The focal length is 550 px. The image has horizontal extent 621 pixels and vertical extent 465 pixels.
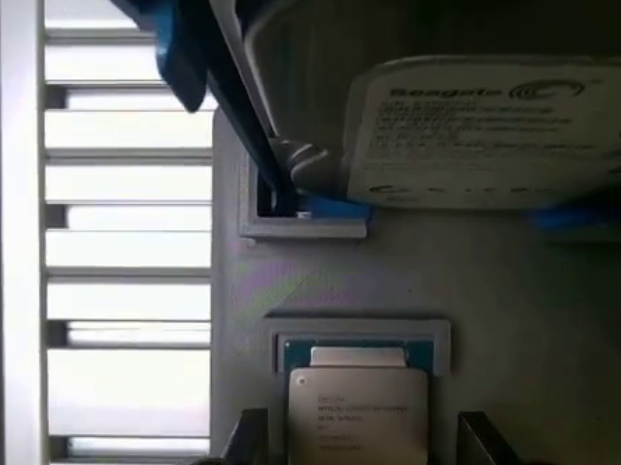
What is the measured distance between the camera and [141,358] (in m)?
0.186

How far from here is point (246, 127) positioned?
8.7 centimetres

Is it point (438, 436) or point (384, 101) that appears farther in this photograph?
point (438, 436)

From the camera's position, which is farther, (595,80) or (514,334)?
(514,334)

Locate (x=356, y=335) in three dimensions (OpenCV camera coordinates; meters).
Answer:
(0.014, 0.032, 0.166)

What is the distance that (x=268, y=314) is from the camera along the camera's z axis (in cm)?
17.5

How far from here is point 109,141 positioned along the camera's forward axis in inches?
7.45

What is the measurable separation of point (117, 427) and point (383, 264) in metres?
0.107

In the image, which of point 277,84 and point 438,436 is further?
point 438,436

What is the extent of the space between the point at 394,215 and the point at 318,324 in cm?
4.2

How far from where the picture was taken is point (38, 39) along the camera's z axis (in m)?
0.191

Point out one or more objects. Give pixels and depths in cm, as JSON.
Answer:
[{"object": "cpu", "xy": [359, 426], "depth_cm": 16.1}, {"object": "hard drive", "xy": [542, 131], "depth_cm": 8.0}]

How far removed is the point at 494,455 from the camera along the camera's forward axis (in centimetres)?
11.4

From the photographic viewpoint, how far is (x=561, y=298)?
0.173 metres

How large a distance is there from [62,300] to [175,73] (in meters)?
0.159

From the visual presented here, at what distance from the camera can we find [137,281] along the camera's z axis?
7.37 inches

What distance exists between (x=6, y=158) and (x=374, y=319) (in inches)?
5.39

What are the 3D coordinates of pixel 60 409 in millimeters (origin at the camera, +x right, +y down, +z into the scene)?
(-86, 61, 186)
